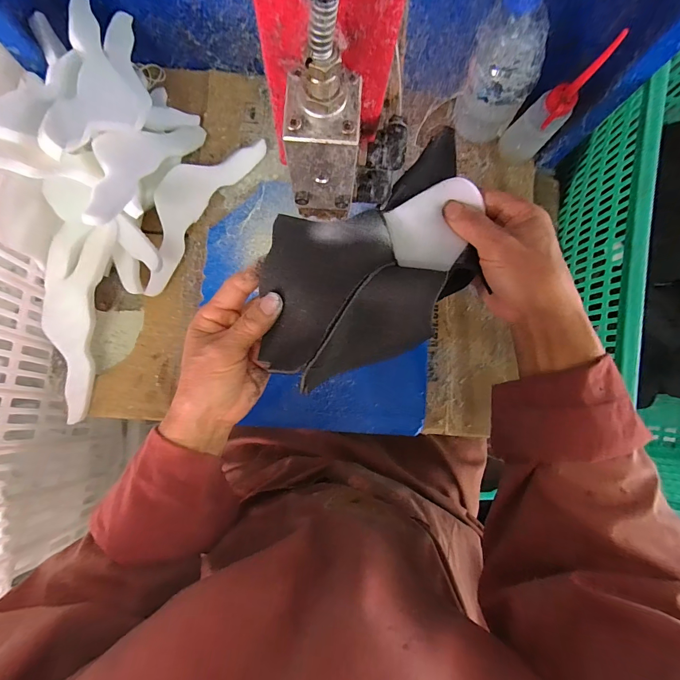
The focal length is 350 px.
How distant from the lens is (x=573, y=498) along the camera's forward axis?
0.873 feet

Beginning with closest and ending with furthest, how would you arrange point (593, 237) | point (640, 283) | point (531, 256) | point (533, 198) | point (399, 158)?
point (399, 158)
point (531, 256)
point (640, 283)
point (593, 237)
point (533, 198)

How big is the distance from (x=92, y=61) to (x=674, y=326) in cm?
82.7

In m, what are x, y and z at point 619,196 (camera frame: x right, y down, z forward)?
(0.329, -0.169, 0.417)

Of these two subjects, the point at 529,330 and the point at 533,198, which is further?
the point at 533,198

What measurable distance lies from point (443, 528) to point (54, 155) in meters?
0.544

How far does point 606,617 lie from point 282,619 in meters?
0.206

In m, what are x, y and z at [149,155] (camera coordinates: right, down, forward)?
(-0.214, -0.208, 0.397)

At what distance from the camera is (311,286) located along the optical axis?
10.96 inches

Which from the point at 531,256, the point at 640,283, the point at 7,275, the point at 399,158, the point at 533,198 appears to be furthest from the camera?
the point at 533,198

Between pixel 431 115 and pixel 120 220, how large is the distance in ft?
1.399

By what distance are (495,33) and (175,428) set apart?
51.1 cm

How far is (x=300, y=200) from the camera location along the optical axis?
0.205 m

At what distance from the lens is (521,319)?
0.277m

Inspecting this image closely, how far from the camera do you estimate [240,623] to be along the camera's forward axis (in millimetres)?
225

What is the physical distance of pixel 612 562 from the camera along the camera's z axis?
0.248m

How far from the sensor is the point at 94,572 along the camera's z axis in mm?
267

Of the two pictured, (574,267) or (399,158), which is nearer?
(399,158)

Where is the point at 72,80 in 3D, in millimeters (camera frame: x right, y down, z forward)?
(-264, -256, 349)

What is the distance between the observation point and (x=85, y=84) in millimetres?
354

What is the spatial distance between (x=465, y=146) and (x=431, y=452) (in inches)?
17.70

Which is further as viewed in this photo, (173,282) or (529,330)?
(173,282)

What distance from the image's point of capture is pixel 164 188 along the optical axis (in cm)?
42.6
